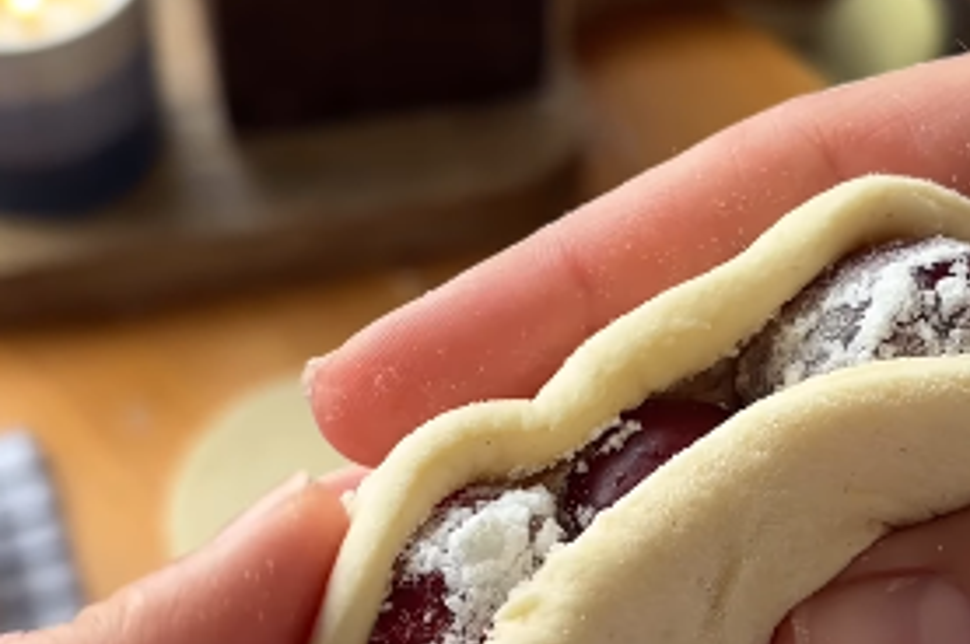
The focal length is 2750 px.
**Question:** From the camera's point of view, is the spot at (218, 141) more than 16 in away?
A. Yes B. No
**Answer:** A

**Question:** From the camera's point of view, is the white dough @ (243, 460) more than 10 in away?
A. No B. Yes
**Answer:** B

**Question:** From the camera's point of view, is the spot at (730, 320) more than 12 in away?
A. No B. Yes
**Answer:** B

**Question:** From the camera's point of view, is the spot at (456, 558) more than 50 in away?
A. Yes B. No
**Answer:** B

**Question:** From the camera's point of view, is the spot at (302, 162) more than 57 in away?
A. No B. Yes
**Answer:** A

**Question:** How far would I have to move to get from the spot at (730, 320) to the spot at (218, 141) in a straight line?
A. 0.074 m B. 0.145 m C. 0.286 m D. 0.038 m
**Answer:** C

